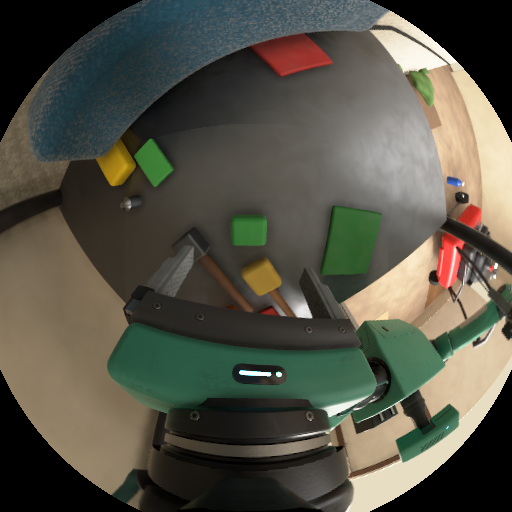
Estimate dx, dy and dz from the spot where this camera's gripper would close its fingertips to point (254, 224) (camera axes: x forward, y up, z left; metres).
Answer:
(0.102, 0.060, -0.005)

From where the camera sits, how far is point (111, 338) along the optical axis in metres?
0.357

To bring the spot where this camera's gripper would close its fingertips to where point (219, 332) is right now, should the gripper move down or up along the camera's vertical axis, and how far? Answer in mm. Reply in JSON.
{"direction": "down", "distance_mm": 21}

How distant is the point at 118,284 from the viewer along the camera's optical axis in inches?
13.97

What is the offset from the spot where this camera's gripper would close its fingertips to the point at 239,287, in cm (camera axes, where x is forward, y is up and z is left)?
(19.7, -5.9, 2.9)

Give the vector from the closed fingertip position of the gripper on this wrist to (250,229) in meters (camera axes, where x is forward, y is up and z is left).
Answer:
(0.105, 0.052, 0.002)

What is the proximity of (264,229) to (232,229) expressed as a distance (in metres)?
0.052

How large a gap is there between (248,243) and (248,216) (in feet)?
0.147

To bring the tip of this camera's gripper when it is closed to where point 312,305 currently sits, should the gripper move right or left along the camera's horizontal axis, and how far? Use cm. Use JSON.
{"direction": "right", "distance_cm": 5.5}

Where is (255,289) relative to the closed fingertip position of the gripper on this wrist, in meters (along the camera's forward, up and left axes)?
(0.166, -0.057, -0.006)

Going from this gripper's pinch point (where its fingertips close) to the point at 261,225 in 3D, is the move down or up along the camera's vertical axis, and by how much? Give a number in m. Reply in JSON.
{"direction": "up", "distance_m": 0.059}

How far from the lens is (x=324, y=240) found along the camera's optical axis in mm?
318

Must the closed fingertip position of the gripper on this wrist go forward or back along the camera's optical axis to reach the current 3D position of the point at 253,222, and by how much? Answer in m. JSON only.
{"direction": "forward", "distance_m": 0.100}

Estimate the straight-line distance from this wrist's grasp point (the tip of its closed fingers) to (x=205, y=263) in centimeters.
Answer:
16.7

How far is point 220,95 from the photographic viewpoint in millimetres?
192

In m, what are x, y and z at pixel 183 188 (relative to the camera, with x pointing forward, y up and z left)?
(0.265, 0.120, 0.129)

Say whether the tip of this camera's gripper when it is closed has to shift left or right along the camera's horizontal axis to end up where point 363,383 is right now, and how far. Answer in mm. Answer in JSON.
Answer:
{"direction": "right", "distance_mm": 51}

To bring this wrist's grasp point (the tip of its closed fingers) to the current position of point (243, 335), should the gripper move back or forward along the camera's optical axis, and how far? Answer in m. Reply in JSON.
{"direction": "back", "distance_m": 0.101}

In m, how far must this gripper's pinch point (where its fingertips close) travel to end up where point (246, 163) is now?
0.187

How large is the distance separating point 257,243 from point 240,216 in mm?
53
